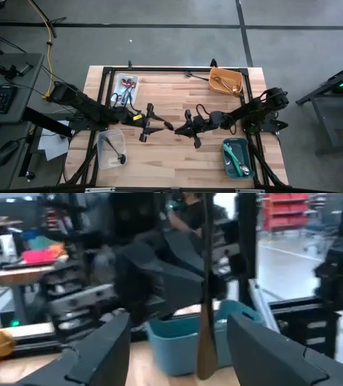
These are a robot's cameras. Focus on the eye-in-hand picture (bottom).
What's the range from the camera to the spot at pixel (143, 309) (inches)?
8.3 inches or so.

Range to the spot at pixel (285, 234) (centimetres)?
Somewhere near 542.0 centimetres.

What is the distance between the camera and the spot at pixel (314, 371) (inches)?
It's about 2.6 inches away.

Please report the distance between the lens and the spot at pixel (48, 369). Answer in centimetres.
Around 6.1 centimetres.

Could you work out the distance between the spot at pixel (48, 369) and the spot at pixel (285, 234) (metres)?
My estimate is 5.892 metres.

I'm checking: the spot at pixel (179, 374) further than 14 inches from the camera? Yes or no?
yes

